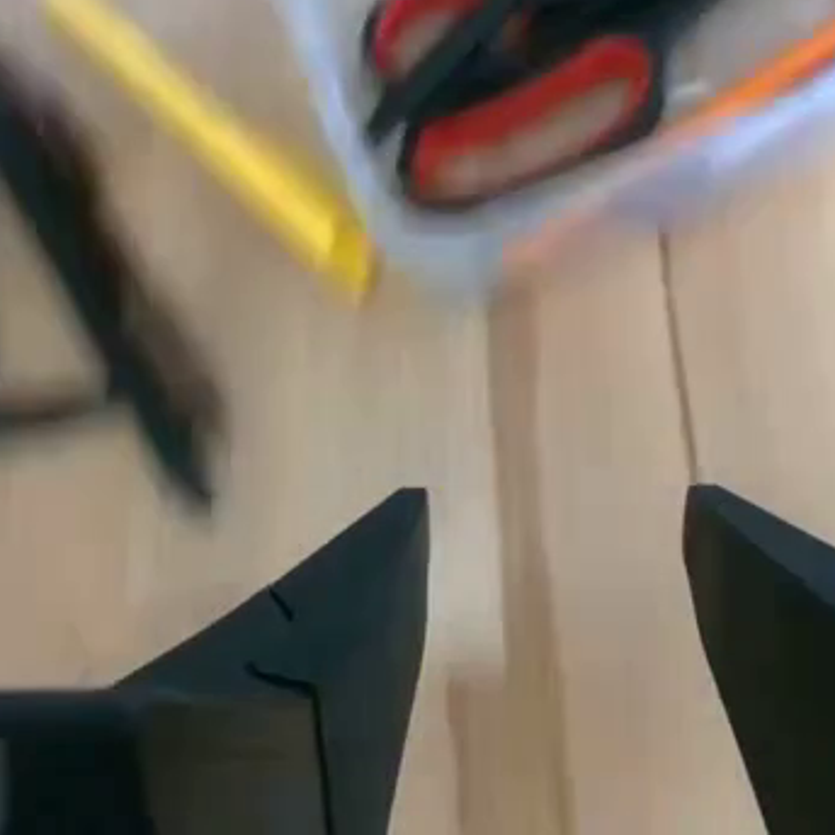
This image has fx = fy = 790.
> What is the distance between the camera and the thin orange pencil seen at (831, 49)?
19.7 cm
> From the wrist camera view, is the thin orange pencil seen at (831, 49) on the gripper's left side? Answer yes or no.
no
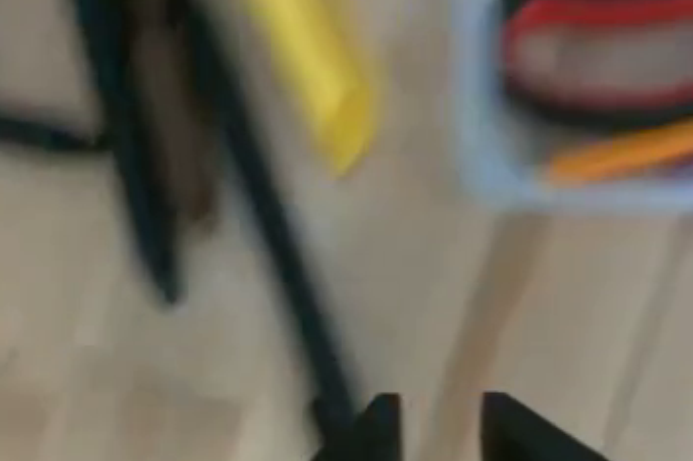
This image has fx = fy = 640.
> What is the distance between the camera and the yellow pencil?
14.4 cm
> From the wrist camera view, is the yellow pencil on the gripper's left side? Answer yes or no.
yes
